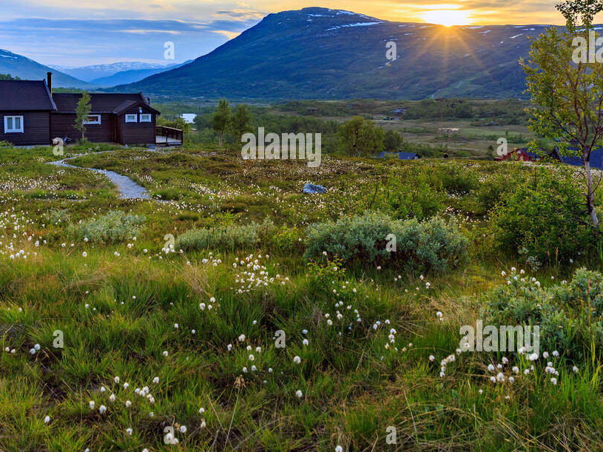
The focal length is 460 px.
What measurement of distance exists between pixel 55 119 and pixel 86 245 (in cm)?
5715

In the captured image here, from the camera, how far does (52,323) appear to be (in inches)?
220

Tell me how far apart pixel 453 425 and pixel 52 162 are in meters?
39.9

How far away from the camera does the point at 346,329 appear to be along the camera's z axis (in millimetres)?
5819

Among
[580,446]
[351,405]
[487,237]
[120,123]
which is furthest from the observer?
[120,123]

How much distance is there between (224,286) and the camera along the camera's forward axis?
660 centimetres

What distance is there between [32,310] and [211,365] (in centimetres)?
274

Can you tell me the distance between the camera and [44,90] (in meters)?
56.5

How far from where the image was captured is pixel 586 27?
1009 centimetres

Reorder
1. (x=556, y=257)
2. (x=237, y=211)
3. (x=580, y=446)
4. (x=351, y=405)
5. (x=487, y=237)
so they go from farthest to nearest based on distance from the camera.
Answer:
(x=237, y=211), (x=487, y=237), (x=556, y=257), (x=351, y=405), (x=580, y=446)

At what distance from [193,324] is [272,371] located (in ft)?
4.69

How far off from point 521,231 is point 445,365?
666 centimetres

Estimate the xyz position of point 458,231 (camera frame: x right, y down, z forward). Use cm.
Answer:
(325, 9, 980)

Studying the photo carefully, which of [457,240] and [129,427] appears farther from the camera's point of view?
[457,240]

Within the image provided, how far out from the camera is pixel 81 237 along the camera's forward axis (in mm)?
11185

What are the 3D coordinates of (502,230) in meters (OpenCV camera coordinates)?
(4.47, 0.06, 10.56)

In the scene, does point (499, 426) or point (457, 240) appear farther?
point (457, 240)

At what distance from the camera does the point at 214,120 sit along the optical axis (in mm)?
73190

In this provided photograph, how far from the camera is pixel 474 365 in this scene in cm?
462

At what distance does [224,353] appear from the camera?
206 inches

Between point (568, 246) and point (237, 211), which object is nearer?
point (568, 246)

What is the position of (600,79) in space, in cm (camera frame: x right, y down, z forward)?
(659, -326, 1019)

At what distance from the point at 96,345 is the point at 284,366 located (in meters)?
2.18
